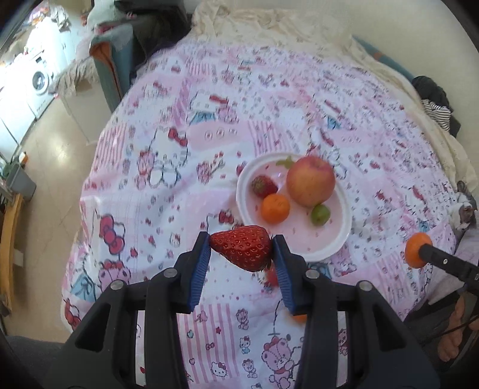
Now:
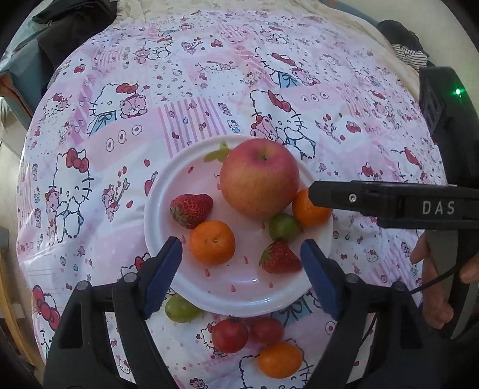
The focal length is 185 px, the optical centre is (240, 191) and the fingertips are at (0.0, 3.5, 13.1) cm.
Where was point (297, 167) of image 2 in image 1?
[335, 179]
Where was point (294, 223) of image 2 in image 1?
[328, 212]
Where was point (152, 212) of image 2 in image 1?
[242, 184]
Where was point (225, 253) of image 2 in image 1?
[283, 215]
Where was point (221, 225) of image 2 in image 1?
[284, 198]
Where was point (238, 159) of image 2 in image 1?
[303, 164]
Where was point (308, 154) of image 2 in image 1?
[341, 175]
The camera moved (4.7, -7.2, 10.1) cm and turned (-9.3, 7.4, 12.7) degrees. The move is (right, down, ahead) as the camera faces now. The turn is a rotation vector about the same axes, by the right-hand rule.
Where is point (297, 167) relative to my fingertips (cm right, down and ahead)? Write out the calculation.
Same point in image 1: (335, 179)
Lens distortion: too large to triangulate
Depth ≈ 17.0 cm
Right of the camera ≈ 5.4 cm
Down from the camera ≈ -2.3 cm
From the fingertips = (right, down, depth) - fingertips = (5.4, -2.3, 17.0) - (0.0, 3.5, 13.1) = (5.4, -5.8, 3.9) cm
Between the fingers? no
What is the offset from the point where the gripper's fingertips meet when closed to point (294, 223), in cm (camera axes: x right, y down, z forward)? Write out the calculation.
Same point in image 1: (328, 212)
Lens distortion: small
With the camera's turn undone = (328, 212) rotated by (9.3, -7.4, -12.7) degrees = (300, 165)
Disparity in y = 165 - 223 = -58 px
Pixels from centre = 165 - 191 = -26 px
Depth = (focal length * move down - pixels from centre * move ahead) / disparity = (185 * (-7.2) - (-26) * 10.1) / (-58) = (-1332 - (-262.6)) / (-58) = -1069.4 / (-58) = 18.4 cm
Right of the camera ≈ 5.5 cm
Down from the camera ≈ 3.3 cm
From the fingertips = (right, down, depth) - fingertips = (5.5, 3.3, 18.4) - (0.0, 3.5, 13.1) = (5.5, -0.2, 5.3) cm
Between the fingers? no
